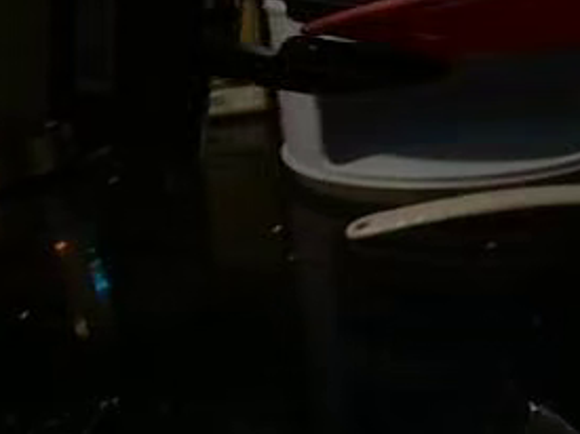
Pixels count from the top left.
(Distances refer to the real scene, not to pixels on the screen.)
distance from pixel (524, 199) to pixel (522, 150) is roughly 2.9 in
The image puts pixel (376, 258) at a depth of 16.8 in.
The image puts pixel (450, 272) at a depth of 15.5 in.
